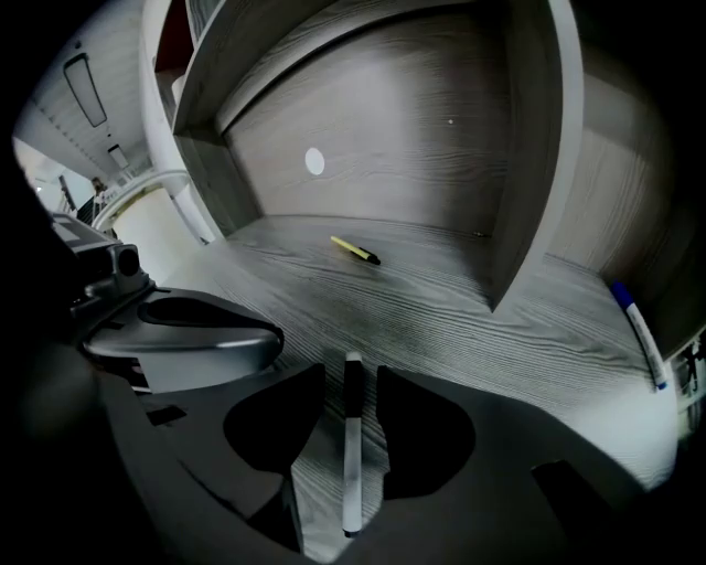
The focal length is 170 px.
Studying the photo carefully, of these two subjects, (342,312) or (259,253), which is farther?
(259,253)

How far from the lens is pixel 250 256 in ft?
0.898

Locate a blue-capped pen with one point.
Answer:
[639,331]

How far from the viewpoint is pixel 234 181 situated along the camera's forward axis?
380mm

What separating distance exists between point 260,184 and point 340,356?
0.469 meters

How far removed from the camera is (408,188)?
20.8cm

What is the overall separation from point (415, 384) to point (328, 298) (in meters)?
0.116

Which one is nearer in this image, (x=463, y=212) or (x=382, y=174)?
(x=463, y=212)

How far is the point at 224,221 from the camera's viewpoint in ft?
1.304

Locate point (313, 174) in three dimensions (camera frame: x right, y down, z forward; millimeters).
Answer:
(-73, -202, 277)

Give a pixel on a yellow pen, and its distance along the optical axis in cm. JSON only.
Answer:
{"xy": [355, 252], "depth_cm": 19.7}

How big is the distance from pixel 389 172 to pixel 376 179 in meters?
0.024

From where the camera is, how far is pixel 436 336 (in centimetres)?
11.5

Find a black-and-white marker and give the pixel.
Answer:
(350, 446)

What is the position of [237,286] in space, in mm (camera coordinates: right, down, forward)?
(-169, 6, 216)

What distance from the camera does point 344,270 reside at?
0.623 ft

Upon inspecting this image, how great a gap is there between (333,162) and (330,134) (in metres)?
0.047

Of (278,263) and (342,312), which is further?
(278,263)

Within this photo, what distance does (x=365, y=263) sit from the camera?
0.192m

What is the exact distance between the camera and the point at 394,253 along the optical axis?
0.196m
